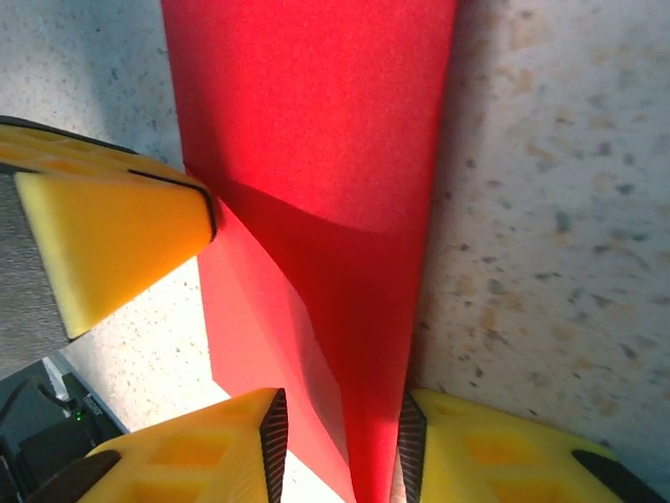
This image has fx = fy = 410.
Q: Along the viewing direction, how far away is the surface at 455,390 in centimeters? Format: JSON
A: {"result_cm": 8}
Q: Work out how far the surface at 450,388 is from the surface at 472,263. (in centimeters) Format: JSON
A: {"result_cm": 3}
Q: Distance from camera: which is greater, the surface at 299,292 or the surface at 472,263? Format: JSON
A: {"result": "surface at 299,292"}
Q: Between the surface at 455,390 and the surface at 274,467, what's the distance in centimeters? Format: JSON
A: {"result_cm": 4}
